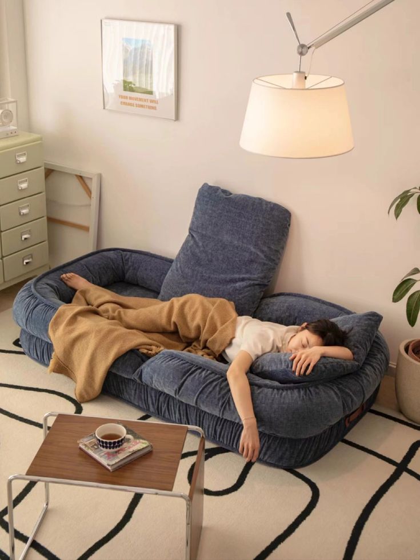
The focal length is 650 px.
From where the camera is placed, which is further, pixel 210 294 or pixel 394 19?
pixel 210 294

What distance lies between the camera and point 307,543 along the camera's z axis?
222 cm

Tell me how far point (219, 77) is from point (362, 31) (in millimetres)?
745

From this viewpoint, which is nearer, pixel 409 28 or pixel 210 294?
pixel 409 28

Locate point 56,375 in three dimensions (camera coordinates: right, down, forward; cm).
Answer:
(-73, 45, 312)

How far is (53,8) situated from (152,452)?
2.71 meters

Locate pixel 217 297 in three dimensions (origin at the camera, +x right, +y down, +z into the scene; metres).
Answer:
(0.04, 0.09, 3.27)

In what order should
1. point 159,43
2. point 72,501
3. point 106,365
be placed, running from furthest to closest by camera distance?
1. point 159,43
2. point 106,365
3. point 72,501

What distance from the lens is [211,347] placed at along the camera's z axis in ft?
9.59

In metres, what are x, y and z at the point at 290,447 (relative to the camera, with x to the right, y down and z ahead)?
(0.31, 0.64, 2.52)

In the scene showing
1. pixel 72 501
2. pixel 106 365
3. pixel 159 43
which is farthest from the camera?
pixel 159 43

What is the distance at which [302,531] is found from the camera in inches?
89.5

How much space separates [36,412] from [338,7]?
2181 mm

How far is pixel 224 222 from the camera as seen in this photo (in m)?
3.32

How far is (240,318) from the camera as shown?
2.99 m

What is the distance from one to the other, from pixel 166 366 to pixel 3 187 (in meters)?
1.54

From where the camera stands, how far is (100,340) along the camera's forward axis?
9.34ft

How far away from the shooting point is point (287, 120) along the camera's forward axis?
2.09m

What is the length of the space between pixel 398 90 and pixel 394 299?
0.90 metres

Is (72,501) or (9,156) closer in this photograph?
(72,501)

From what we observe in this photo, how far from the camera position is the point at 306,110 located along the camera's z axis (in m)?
2.07

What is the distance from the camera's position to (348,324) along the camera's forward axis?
283cm

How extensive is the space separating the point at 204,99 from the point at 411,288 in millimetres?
1393
